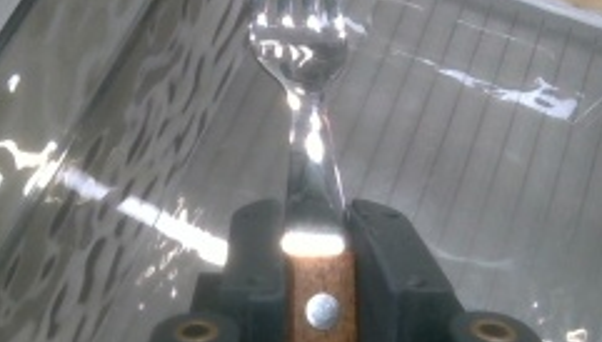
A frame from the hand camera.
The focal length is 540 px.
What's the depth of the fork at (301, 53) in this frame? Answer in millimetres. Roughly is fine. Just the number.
101

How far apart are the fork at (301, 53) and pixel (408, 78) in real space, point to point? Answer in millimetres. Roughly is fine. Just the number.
117

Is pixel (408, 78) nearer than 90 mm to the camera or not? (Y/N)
N

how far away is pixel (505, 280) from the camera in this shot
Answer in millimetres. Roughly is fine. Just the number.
183

